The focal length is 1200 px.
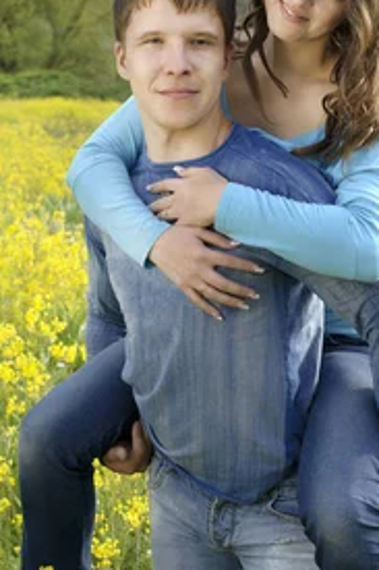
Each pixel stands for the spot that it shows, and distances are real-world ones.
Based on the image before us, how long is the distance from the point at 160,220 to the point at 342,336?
43 cm

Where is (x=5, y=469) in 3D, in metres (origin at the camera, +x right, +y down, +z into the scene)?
(-0.51, 0.51, 3.29)

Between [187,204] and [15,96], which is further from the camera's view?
[15,96]

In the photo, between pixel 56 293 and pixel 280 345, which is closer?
pixel 280 345

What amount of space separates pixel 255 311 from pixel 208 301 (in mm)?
89

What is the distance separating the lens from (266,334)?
6.91ft

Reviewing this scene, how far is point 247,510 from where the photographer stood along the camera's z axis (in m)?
2.12

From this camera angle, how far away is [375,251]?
2.04 metres

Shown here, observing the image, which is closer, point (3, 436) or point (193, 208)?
point (193, 208)

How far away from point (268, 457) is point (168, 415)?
7.9 inches

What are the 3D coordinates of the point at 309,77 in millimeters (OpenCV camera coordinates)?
(241, -413, 2425)

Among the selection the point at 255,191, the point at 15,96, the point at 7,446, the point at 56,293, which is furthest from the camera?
the point at 15,96

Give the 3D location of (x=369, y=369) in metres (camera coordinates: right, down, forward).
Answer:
(0.34, 0.16, 2.21)

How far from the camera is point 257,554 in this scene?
208 cm

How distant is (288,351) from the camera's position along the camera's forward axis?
2.11 metres

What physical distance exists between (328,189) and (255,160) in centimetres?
14

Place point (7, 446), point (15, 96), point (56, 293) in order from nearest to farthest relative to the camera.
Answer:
point (7, 446) < point (56, 293) < point (15, 96)

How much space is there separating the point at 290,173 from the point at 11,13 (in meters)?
22.8

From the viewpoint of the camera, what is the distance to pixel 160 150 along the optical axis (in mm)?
2261

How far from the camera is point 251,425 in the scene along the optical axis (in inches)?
82.2

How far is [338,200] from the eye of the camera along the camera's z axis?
2139mm

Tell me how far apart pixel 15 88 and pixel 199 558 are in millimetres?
20118

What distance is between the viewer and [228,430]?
210cm
